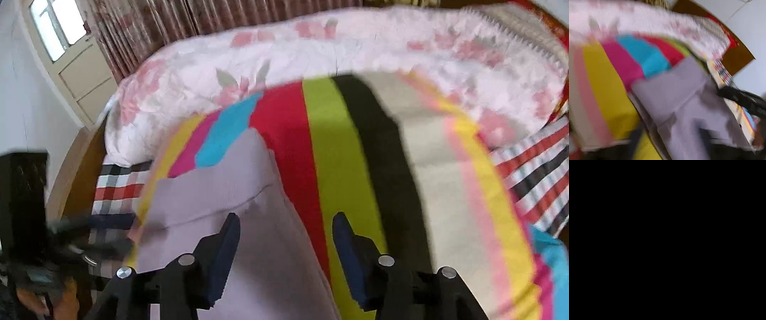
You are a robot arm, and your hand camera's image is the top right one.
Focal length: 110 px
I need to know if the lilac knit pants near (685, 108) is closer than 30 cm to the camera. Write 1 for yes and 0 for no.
1
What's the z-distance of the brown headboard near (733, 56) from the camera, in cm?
130.3 cm
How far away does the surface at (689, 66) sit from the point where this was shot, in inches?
7.6 in
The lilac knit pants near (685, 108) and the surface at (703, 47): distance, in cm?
86.7 cm
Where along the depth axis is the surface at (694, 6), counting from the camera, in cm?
137.7 cm
